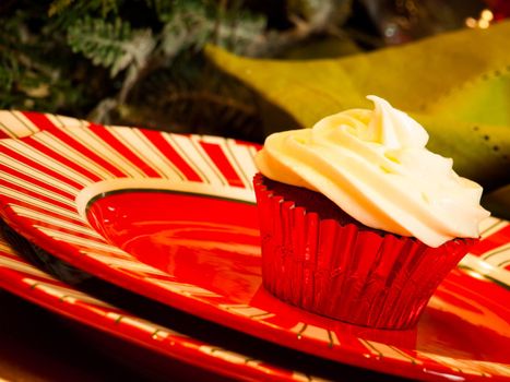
object width the cupcake	7 centimeters.
length (the white frosting swirl)	7 centimeters.
